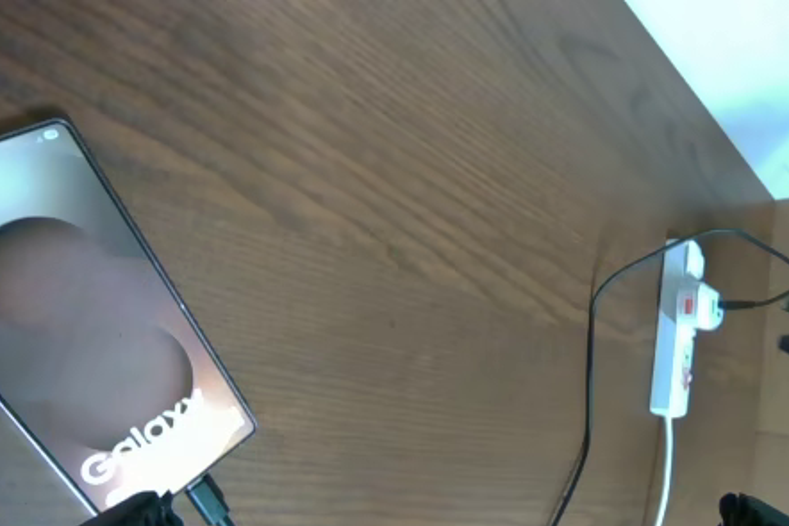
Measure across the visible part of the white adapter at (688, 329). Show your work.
Real size ≈ 19.8 cm
Edges: (681, 416), (696, 245)
Size in pixels = √((696 − 681)² + (416 − 245)²) = 172 px
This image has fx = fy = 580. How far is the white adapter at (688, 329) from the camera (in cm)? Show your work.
Distance from the camera = focal length × real size / size in pixels = 580 × 19.8 / 172 = 66.8 cm
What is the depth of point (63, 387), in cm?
23.2
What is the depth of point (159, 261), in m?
0.27
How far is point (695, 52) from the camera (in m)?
0.67
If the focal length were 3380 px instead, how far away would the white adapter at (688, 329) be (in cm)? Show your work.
Distance from the camera = focal length × real size / size in pixels = 3380 × 19.8 / 172 = 389.1 cm
